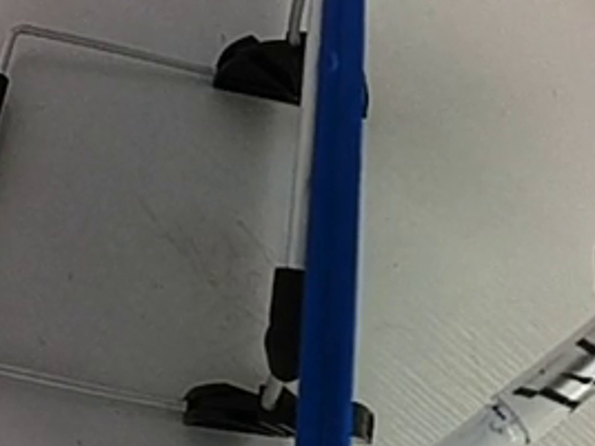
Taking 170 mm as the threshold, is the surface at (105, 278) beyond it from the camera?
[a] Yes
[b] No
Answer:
a
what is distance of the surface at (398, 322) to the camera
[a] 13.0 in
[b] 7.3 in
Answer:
a
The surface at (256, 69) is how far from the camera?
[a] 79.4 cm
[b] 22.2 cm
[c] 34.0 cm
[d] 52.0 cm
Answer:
c
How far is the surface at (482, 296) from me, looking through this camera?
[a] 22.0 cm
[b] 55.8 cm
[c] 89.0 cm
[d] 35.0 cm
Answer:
d
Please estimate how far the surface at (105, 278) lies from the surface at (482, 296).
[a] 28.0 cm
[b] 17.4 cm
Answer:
b
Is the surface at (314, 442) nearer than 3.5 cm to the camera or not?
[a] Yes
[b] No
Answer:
b
